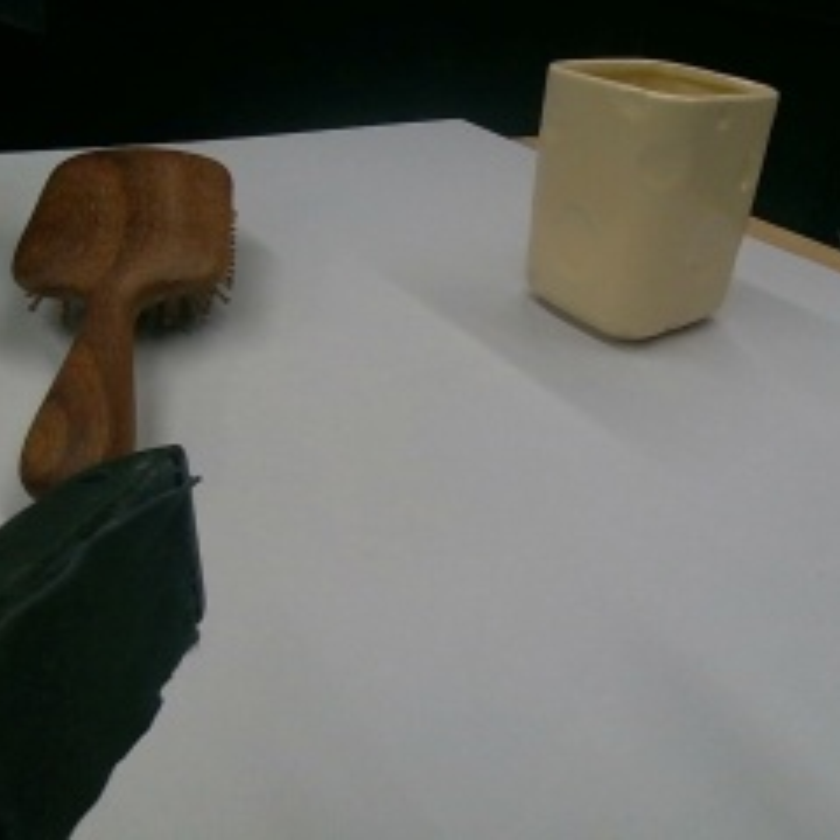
<question>How wide do my fingers need to spread to hold the cup?</question>
<answer>~0.097 m</answer>
<question>Which is further into the scene, the cup or the brush handle seen at x=85, y=428?</question>
<answer>the cup</answer>
<question>Tell me how far it is between the cup seen at x=656, y=127 and the brush handle seen at x=85, y=428.</question>
<answer>~0.230 m</answer>
